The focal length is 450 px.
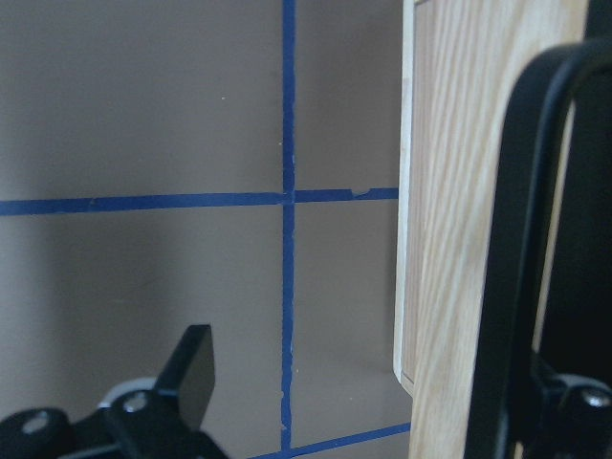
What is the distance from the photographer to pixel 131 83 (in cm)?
28.8

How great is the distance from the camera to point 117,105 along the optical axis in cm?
28.9

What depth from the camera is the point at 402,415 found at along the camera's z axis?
1.400ft

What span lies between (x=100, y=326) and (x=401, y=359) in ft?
0.802

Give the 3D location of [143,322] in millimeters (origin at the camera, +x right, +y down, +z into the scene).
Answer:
(-124, 69, 328)

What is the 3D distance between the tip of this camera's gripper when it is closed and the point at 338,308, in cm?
21.9

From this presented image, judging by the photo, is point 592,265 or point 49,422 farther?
point 592,265

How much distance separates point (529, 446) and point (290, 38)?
29.5cm

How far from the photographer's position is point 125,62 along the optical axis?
285mm

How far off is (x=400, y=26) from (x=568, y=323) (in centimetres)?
26.1

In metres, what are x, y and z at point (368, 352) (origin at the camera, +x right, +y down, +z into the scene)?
(0.049, 0.110, 0.396)

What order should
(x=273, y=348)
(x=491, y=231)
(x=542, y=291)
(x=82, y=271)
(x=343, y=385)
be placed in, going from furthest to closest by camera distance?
(x=343, y=385) → (x=273, y=348) → (x=82, y=271) → (x=542, y=291) → (x=491, y=231)

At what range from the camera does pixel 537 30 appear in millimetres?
162

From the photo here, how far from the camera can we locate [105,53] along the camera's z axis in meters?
0.280

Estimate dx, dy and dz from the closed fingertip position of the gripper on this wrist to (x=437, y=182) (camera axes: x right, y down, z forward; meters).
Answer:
(0.050, -0.061, 0.064)

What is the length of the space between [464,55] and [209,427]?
33.0cm

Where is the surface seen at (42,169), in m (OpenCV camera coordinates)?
(-0.172, -0.037, 0.284)

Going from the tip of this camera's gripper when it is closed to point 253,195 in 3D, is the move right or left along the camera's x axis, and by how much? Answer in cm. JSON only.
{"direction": "left", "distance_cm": 5.6}

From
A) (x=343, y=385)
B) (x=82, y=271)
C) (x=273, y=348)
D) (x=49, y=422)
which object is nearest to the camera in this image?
(x=49, y=422)

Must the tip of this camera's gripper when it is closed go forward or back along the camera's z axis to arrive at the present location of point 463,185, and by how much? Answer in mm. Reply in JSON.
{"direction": "forward", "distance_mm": 45}

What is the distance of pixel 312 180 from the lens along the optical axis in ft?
1.120

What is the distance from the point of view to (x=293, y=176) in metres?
0.336

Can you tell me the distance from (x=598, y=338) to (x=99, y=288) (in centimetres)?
29.4

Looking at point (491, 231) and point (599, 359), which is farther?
point (599, 359)

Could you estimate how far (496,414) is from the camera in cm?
11.0

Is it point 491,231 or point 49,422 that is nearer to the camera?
point 49,422

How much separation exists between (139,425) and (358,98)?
29.1cm
